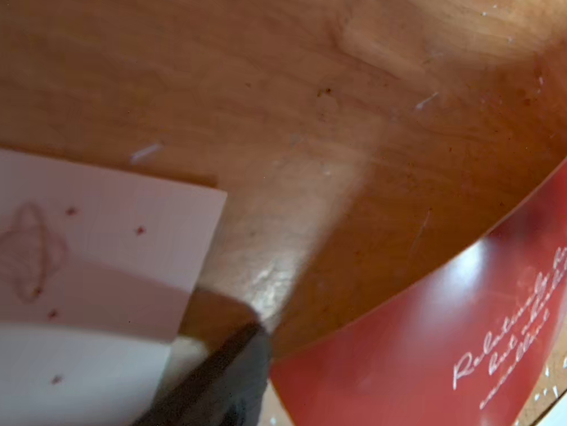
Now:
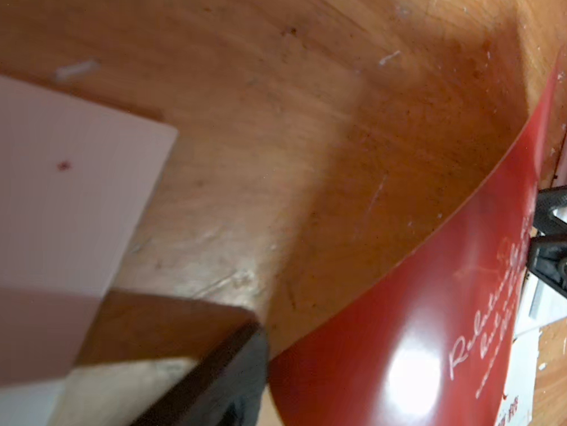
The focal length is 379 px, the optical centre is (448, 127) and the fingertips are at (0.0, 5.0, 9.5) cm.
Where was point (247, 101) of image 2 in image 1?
[289, 159]
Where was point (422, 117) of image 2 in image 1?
[466, 152]
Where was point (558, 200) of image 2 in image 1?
out of view
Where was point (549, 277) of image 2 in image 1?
out of view
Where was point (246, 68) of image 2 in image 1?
[286, 131]
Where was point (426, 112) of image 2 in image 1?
[470, 147]
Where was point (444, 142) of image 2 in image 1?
[492, 174]
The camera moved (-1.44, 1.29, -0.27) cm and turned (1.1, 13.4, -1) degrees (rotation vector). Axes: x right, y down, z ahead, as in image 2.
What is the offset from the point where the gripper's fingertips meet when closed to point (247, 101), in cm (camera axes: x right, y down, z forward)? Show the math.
Match in image 1: (289, 159)
Lens distortion: small
Without the rotation = (289, 159) rotated by (-1.1, -13.4, 1) degrees = (170, 167)
Shift in x = 170 - 247 = -77 px
Pixels from centre = 170 - 448 = -278 px
Depth = (focal length * move right - pixels from centre * move ahead) / shift = (379 * (-1.44) - (-278) * (-0.27)) / (-77) = (-545.76 - 75.06) / (-77) = -620.82 / (-77) = 8.1 cm
Right of the camera = (x - centre x) * depth / focal length = (247 - 448) * 8.1 / 379 = -4.3 cm
Down from the camera = (y - centre y) * depth / focal length = (101 - 127) * 8.1 / 379 = -0.6 cm
Offset = (right, down, depth) - fingertips = (-4.3, -0.6, 8.1) - (0.0, 5.0, 9.5) = (-4.3, -5.6, -1.4) cm
Between the fingers? no
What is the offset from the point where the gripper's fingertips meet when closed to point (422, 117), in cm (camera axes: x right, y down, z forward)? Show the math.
Match in image 1: (466, 152)
Lens distortion: small
Without the rotation = (466, 152) rotated by (-1.1, -13.4, 1) degrees = (376, 159)
Shift in x = 376 - 422 = -46 px
Pixels from centre = 376 - 448 = -72 px
Depth = (focal length * move right - pixels from centre * move ahead) / shift = (379 * (-1.44) - (-72) * (-0.27)) / (-46) = (-545.76 - 19.44) / (-46) = -565.2 / (-46) = 12.3 cm
Right of the camera = (x - centre x) * depth / focal length = (422 - 448) * 12.3 / 379 = -0.8 cm
Down from the camera = (y - centre y) * depth / focal length = (117 - 127) * 12.3 / 379 = -0.3 cm
Offset = (right, down, depth) - fingertips = (-0.8, -0.3, 12.3) - (0.0, 5.0, 9.5) = (-0.8, -5.3, 2.8) cm
Between the fingers? no
